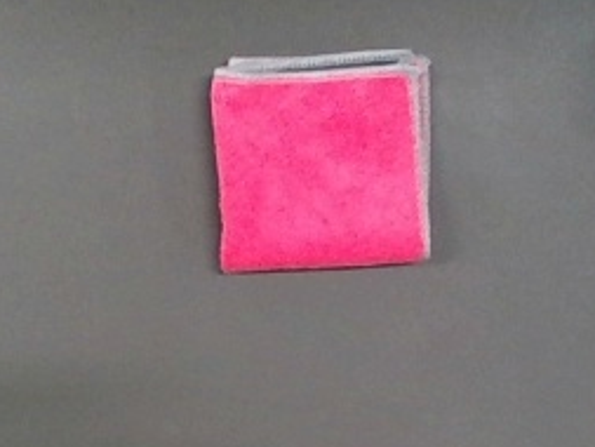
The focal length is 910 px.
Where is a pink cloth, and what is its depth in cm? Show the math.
Pixel: (321, 137)
Endpoints: (217, 166), (426, 157)
Size in pixels = √((426 − 217)² + (166 − 157)²) = 209 px
Actual size ≈ 11.9 cm
Distance = focal length × actual size / size in pixels = 910 × 11.9 / 209 = 51.8 cm
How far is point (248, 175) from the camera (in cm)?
52.2
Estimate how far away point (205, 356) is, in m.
0.56
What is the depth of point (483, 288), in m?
0.55
